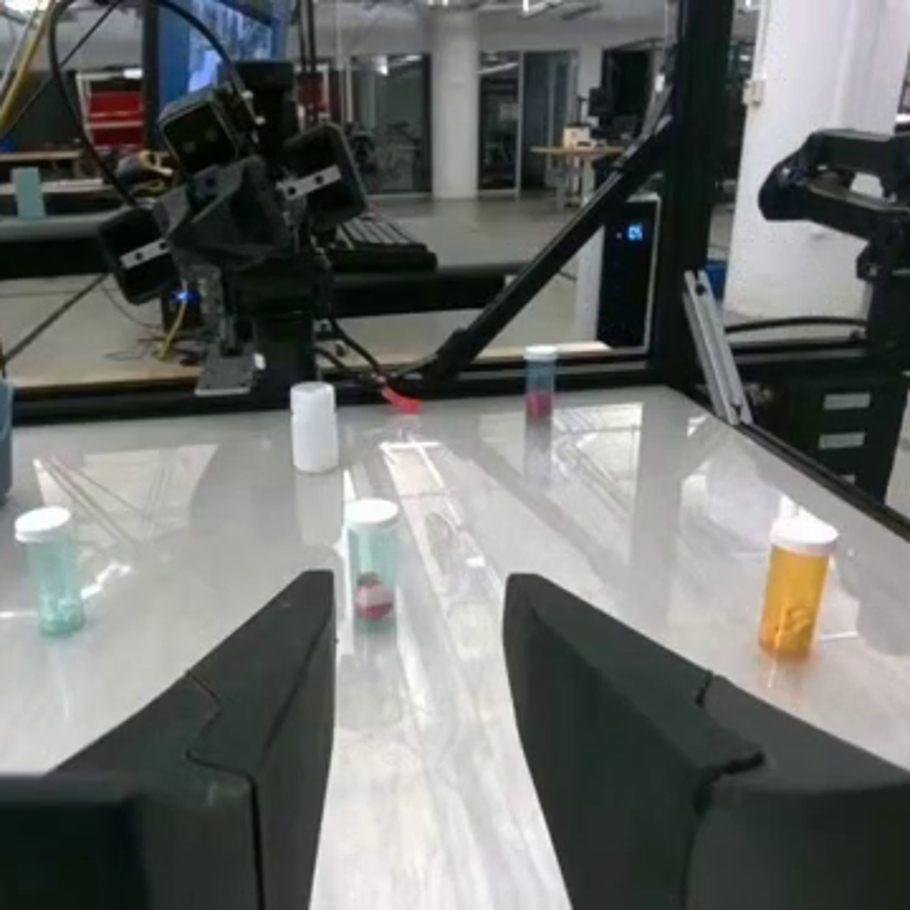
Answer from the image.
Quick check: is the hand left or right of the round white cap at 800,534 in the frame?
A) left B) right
A
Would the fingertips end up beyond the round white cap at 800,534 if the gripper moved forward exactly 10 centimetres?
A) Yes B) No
B
